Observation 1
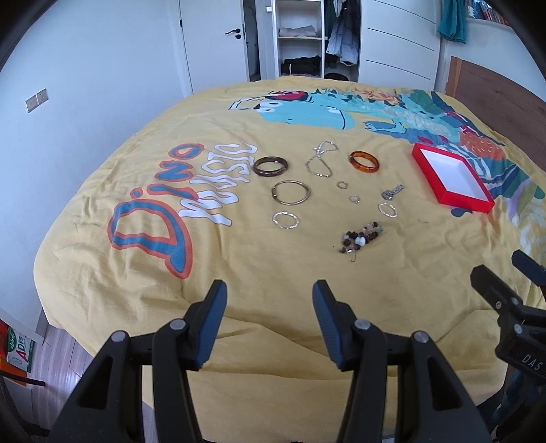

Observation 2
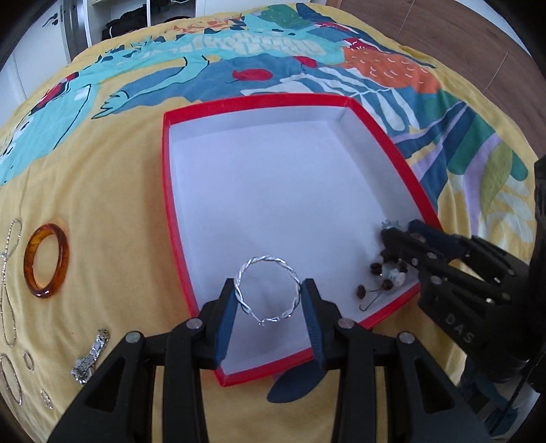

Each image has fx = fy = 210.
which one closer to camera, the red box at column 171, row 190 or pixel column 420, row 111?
the red box at column 171, row 190

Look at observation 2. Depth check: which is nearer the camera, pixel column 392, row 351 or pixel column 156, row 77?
pixel column 392, row 351

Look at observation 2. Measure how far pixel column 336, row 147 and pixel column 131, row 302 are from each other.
240 mm

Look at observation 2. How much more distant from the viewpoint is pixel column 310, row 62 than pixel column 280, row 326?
184 mm

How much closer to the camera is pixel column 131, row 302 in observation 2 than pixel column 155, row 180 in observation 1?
300 mm

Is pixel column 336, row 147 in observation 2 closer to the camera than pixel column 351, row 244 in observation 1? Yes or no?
yes

